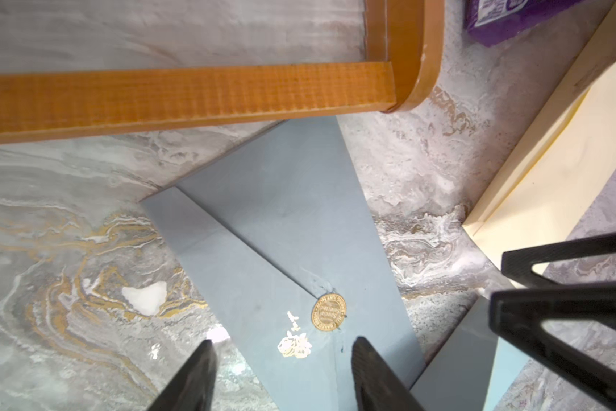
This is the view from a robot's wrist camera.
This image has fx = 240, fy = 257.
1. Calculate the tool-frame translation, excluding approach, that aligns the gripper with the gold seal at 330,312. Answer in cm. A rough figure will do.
3 centimetres to the right, then 4 centimetres down
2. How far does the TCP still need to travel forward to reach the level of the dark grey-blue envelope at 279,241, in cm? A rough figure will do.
6 centimetres
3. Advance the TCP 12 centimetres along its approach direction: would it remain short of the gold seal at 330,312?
no
